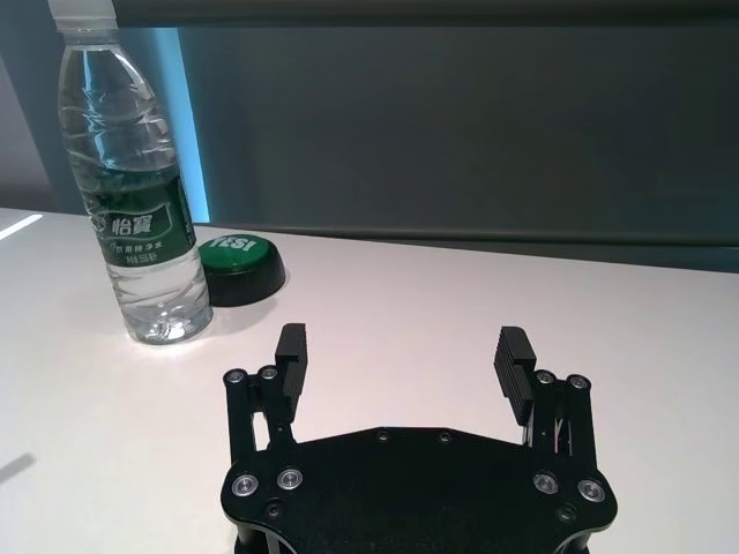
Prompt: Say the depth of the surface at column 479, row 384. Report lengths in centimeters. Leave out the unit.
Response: 31

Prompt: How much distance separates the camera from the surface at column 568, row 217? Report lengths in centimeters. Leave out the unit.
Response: 95

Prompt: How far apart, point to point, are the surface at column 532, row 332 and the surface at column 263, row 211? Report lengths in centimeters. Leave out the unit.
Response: 81

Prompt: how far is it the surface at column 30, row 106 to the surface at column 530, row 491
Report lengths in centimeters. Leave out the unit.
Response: 73

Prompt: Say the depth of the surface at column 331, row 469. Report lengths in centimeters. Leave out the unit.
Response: 10

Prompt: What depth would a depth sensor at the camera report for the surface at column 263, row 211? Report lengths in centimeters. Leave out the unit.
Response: 104

